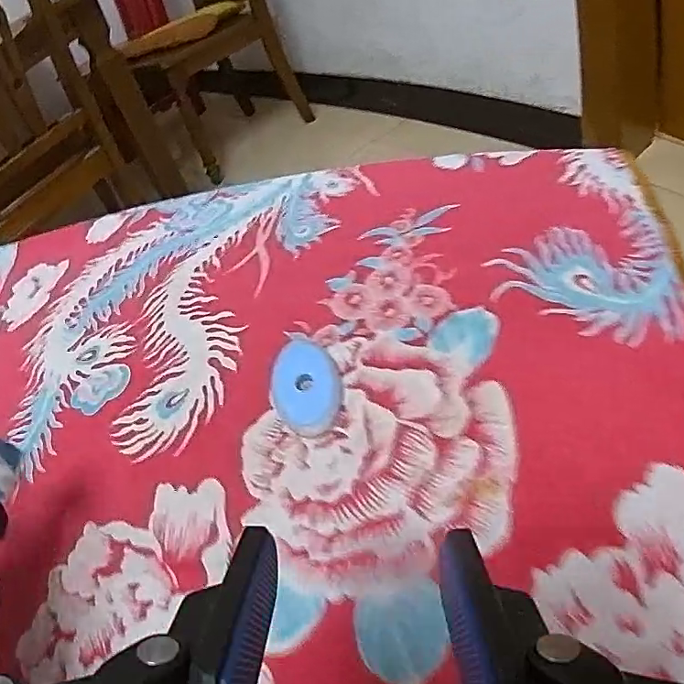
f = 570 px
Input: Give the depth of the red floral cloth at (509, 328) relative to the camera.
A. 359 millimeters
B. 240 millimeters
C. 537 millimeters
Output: B.
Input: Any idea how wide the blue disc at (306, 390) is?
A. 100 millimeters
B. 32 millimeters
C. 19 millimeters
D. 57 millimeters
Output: B.
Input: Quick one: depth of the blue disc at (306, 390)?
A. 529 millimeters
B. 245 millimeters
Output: B.
